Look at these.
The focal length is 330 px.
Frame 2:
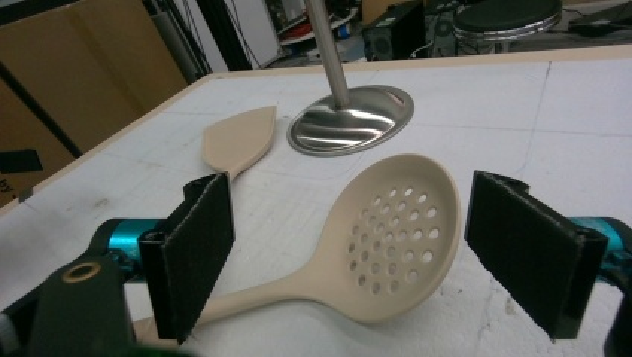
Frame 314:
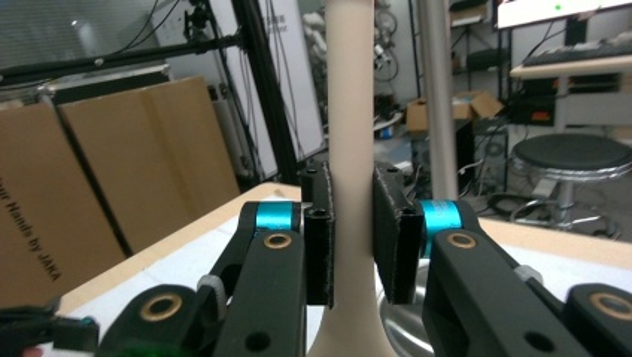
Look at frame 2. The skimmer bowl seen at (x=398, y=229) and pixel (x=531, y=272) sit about 11.6 centimeters from each other.
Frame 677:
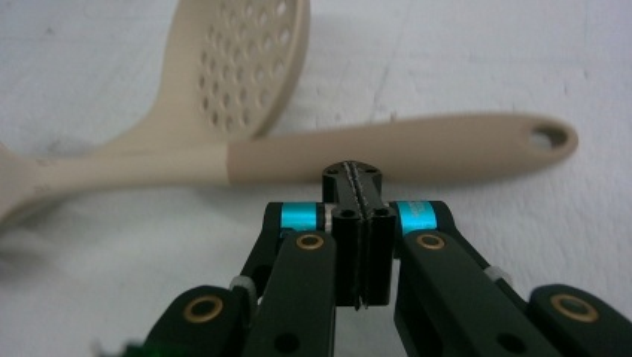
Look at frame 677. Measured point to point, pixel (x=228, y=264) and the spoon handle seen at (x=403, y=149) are 7.8 centimeters apart.
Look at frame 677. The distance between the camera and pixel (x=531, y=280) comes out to 9.6 centimeters.
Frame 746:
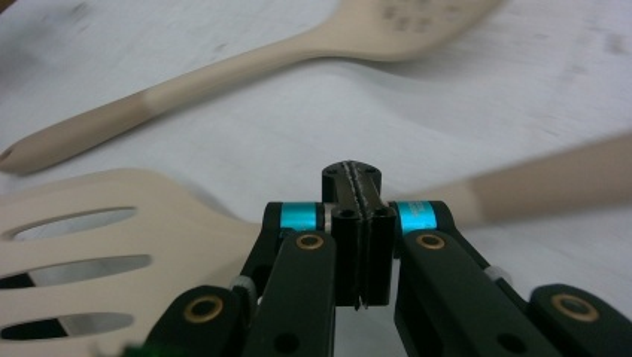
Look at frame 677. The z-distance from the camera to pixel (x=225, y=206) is 13.9 centimeters.
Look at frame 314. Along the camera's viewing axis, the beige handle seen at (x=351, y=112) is 9.2 centimeters out.
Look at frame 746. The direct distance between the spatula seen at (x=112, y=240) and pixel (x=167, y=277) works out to 4.0 centimeters.
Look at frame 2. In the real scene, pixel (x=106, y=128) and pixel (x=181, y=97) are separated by 141.9 centimeters, point to point.
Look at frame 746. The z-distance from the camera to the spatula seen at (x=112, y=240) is 14.0 centimeters.
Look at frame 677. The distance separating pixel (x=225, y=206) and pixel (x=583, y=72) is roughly 15.0 centimeters.
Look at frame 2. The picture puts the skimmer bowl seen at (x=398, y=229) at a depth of 18.5 centimeters.
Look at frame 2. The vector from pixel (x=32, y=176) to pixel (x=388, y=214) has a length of 199.8 centimeters.
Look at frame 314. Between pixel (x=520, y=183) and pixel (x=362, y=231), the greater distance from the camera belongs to pixel (x=520, y=183).
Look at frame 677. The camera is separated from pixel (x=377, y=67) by 15.0 centimeters.
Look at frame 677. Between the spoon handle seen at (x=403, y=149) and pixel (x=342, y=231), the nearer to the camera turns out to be pixel (x=342, y=231).
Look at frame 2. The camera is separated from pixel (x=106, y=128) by 178.3 centimeters.
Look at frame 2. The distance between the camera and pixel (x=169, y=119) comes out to 56.2 centimeters.
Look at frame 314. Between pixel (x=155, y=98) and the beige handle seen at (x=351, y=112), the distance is 197.9 centimeters.
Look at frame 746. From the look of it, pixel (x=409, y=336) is 7.1 centimeters from the camera.
